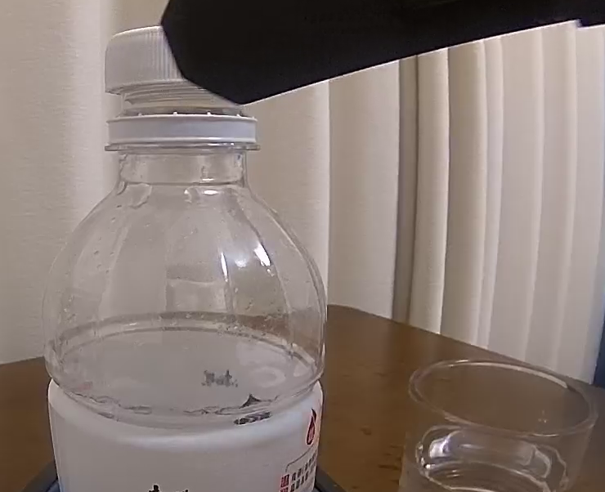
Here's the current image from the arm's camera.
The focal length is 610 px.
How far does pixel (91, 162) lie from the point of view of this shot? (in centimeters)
It's 51.5cm away.
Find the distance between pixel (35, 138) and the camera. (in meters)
0.485m.
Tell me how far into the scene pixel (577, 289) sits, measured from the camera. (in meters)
Roughly 1.117m from the viewpoint.
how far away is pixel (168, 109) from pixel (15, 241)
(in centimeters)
It's about 43.9cm.
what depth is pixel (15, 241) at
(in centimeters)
About 48.7cm from the camera.
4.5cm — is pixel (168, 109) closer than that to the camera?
no
